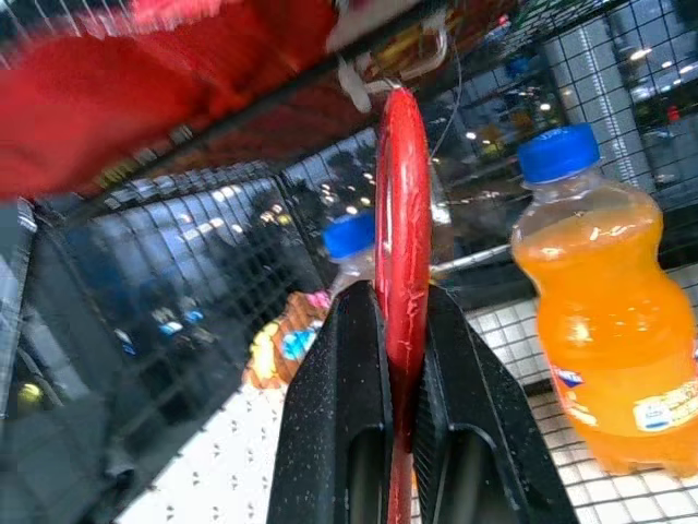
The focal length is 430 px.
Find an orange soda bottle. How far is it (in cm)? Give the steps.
Pixel: (605, 317)
Endpoints: (552, 131), (662, 467)
Span in the image = √((662 − 552)² + (467 − 131)²) = 354 px
Actual span ≈ 15.6 cm
Distance = focal length × actual span ÷ span in the image = 430 × 15.6 ÷ 354 = 18.9 cm
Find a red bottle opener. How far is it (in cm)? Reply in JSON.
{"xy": [401, 218], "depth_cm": 6.8}
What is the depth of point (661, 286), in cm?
16.9
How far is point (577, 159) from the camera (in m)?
0.173
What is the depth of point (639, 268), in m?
0.165
